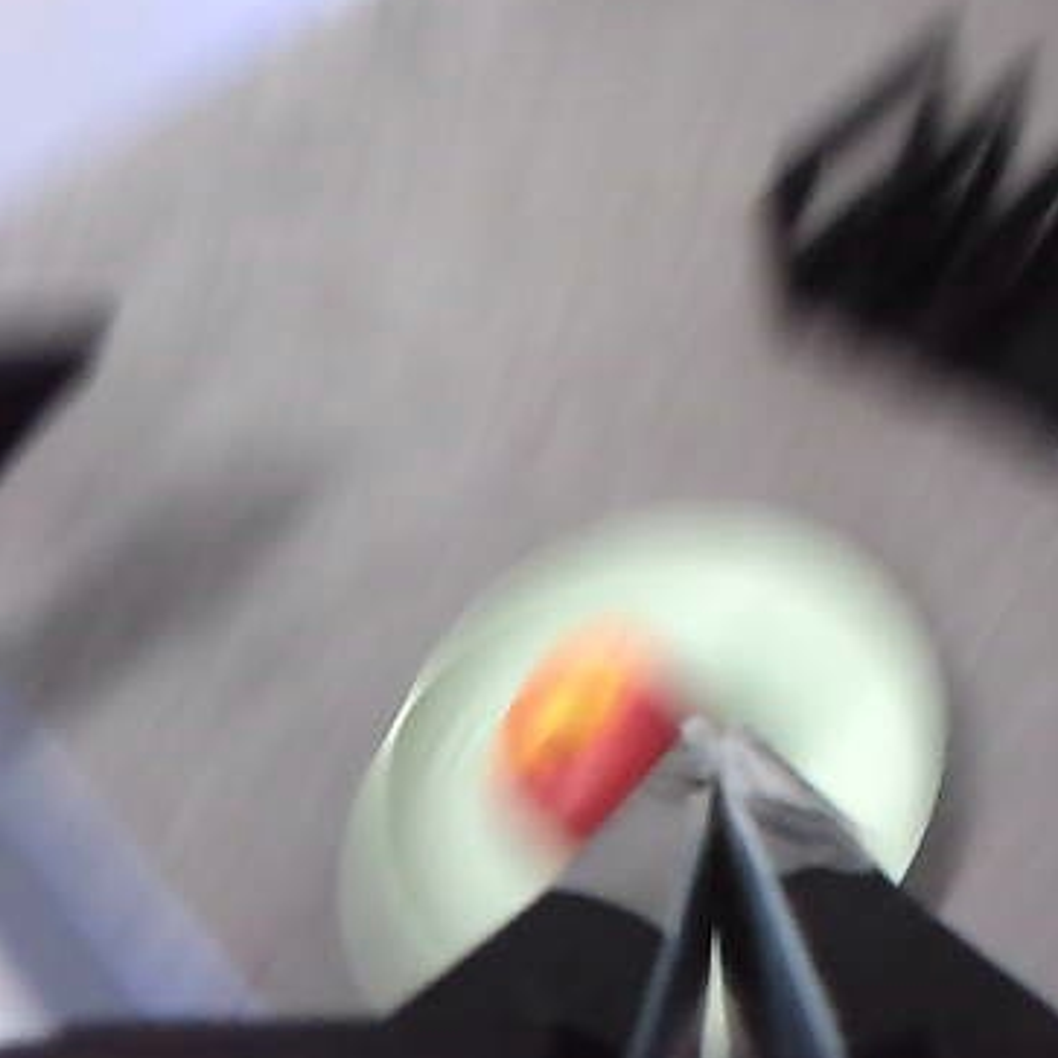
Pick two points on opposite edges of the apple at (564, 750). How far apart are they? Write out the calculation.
Actual size ~ 6.8 cm
Opposite edges: (511, 808), (651, 656)
Apparent size = sqrt((651 - 511)**2 + (808 - 656)**2) = 207 px
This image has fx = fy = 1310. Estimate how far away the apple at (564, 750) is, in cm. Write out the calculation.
Depth = focal length * actual size / apparent size = 1310 * 6.8 / 207 = 43.0 cm
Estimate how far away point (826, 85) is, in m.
0.75
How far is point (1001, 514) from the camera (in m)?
0.53
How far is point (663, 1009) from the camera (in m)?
0.09
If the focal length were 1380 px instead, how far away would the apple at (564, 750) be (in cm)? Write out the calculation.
Depth = focal length * actual size / apparent size = 1380 * 6.8 / 207 = 45.3 cm
